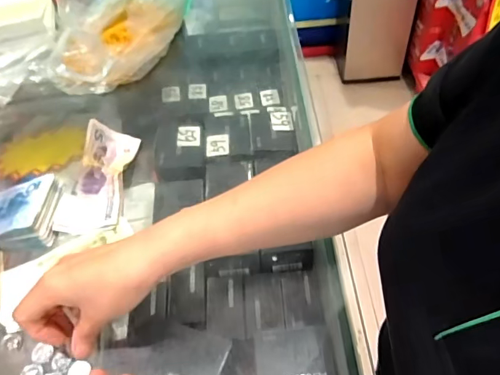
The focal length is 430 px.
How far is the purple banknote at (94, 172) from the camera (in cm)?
47.5
